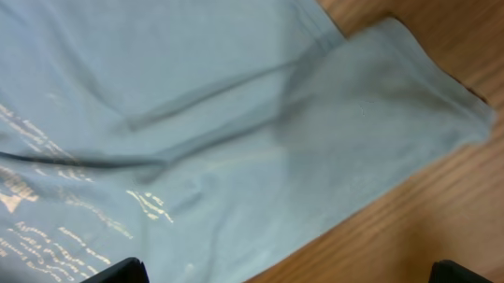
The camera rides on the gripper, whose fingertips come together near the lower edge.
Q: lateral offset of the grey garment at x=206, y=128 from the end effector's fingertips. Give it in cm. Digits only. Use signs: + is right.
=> -6.4
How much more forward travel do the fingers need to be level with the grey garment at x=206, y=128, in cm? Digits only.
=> 15.5
